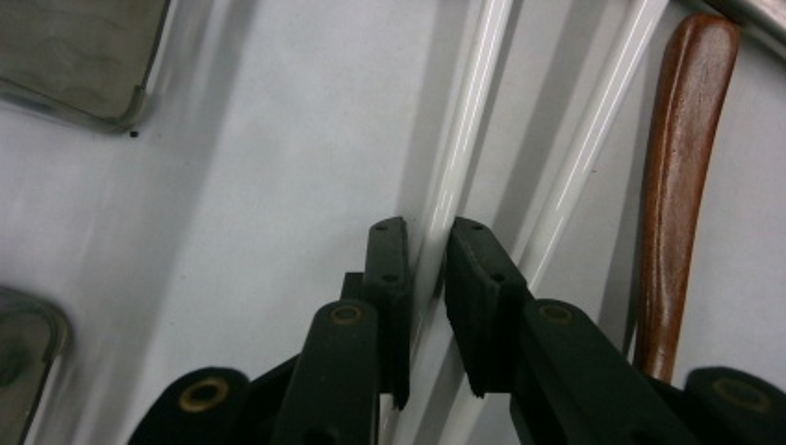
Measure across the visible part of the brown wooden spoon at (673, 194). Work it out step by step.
True size ≈ 1.5 cm
Opposite edges: (642, 189), (700, 200)
Apparent size = √((700 − 642)² + (200 − 189)²) = 59 px
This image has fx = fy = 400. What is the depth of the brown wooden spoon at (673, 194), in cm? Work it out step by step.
Depth = focal length × true size ÷ apparent size = 400 × 1.5 ÷ 59 = 10.2 cm
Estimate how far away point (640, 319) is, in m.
0.105
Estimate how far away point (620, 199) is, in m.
0.110
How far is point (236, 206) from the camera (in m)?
0.110
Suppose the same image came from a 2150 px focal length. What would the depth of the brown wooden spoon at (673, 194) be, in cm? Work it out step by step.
Depth = focal length × true size ÷ apparent size = 2150 × 1.5 ÷ 59 = 54.7 cm
